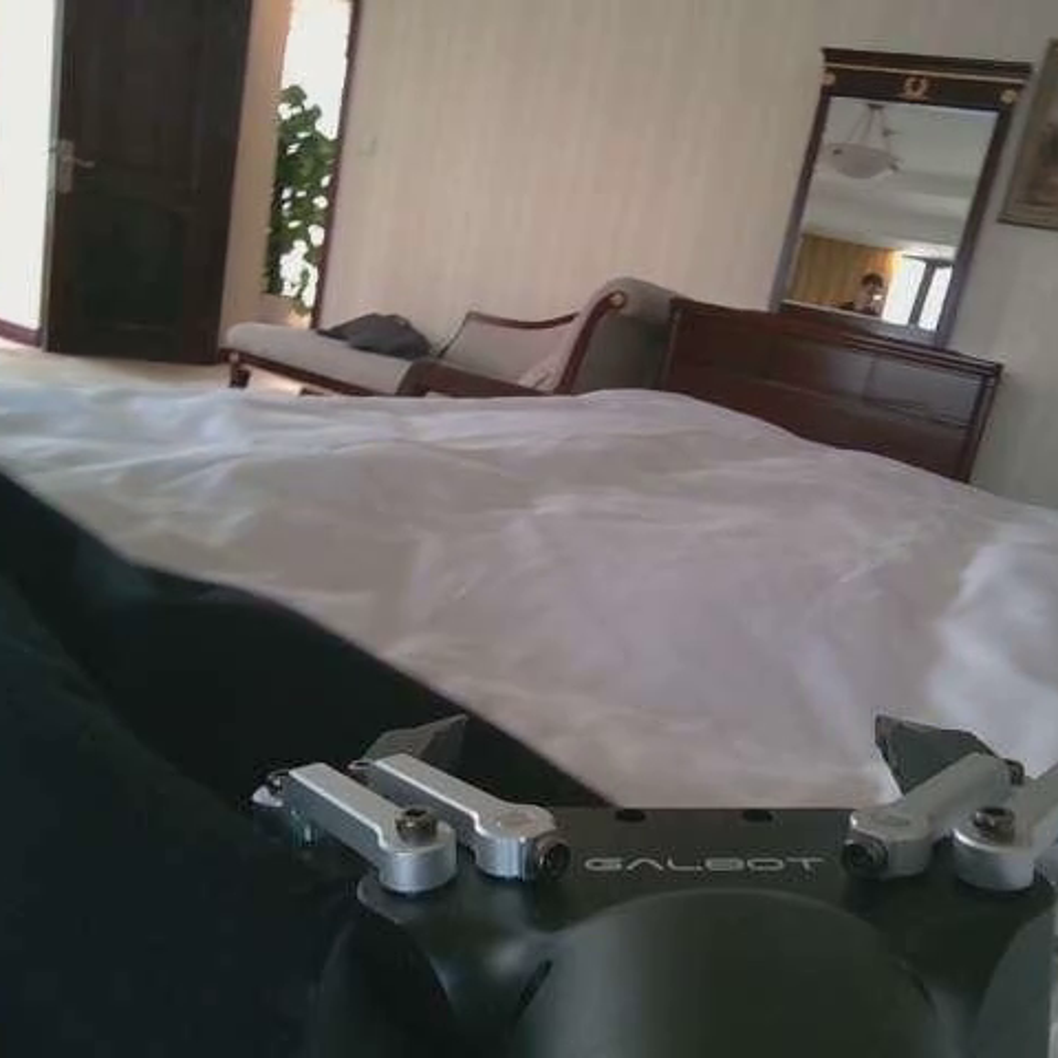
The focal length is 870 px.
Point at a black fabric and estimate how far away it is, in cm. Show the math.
Position in the image: (389, 336)
Endpoints: (342, 324), (428, 343)
Size in pixels = √((428 - 342)² + (343 - 324)²) = 88 px
Real size ≈ 38.3 cm
Distance = focal length · real size / size in pixels = 870 · 38.3 / 88 = 378.6 cm
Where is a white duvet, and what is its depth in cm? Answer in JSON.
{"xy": [677, 594], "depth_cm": 47.7}
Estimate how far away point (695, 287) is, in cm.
357.5
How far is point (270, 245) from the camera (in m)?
5.011
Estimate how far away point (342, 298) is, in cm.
432.3
